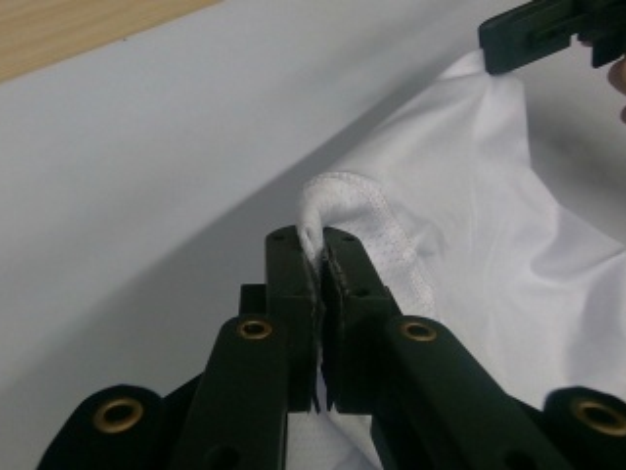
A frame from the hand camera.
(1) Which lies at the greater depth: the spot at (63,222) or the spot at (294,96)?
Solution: The spot at (294,96).
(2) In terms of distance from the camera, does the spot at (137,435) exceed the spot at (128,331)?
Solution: No.
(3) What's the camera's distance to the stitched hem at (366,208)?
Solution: 6.1 inches.
